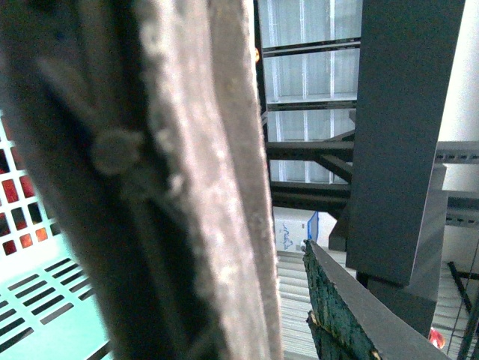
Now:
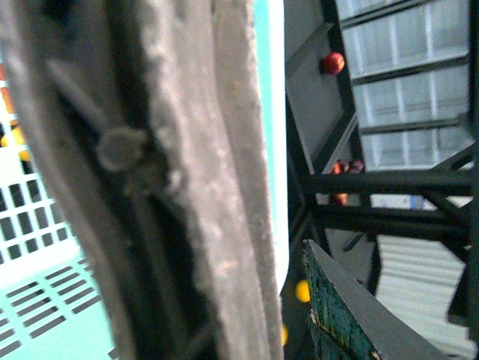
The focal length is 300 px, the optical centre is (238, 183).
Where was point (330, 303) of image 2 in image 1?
on the gripper
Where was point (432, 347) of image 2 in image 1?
on the gripper
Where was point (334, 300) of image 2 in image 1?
on the gripper
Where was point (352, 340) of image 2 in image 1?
on the gripper
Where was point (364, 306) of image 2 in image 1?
on the gripper
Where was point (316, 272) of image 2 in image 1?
on the gripper
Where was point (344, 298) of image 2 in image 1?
on the gripper
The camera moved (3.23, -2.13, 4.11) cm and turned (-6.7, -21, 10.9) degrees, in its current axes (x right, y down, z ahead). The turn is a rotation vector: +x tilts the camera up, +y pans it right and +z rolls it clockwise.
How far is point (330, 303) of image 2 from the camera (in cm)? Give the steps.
Match in image 1: it moves with the camera, so can't triangulate
Depth by eye: about 8.1 cm
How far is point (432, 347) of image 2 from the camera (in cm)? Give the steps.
Match in image 1: it moves with the camera, so can't triangulate
Depth by eye: about 6.1 cm
